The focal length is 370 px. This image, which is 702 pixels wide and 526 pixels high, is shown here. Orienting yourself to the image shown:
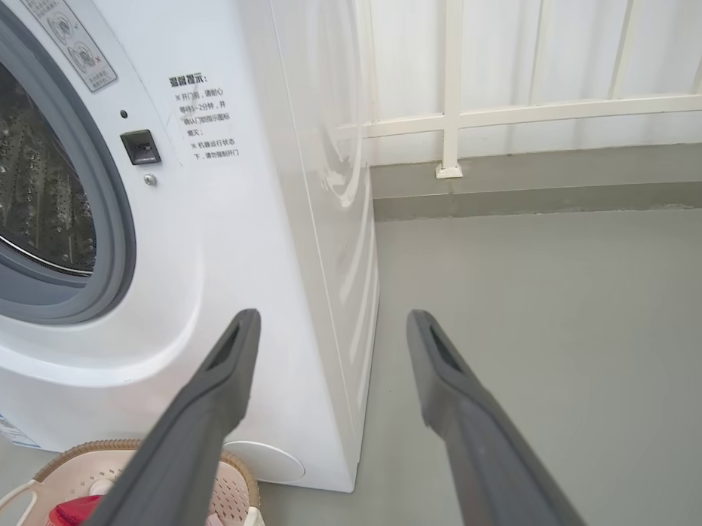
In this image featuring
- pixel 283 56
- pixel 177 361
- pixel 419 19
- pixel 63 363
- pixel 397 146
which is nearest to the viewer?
pixel 283 56

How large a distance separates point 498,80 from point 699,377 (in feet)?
2.491

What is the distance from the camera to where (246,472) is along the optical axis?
36.2 centimetres

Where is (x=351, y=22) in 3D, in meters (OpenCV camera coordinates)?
(0.000, -0.300, 0.452)

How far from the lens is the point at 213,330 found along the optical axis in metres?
0.293

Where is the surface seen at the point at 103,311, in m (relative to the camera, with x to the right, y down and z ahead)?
(-0.241, 0.047, 0.339)

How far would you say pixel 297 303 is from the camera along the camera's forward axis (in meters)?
0.263

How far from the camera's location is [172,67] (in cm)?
18.0

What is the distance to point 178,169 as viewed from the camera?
0.759ft

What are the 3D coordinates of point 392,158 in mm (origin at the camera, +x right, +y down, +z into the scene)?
(115, -301, 1063)

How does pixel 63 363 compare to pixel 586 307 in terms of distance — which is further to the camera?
pixel 586 307

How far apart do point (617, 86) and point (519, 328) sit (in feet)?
2.250

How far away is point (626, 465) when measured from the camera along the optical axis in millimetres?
459

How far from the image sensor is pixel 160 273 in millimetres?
292

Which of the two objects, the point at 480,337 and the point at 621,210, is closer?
the point at 480,337

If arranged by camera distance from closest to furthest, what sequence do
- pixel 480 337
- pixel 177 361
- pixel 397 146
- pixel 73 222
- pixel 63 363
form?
1. pixel 177 361
2. pixel 63 363
3. pixel 73 222
4. pixel 480 337
5. pixel 397 146

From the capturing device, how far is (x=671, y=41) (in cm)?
87.3

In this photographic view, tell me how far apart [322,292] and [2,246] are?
1.338ft

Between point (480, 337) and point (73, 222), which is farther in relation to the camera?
point (480, 337)

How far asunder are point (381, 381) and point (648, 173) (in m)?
0.857

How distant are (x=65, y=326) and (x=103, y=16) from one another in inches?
12.70

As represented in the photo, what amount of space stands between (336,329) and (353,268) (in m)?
0.109

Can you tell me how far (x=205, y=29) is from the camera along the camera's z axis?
0.168 metres
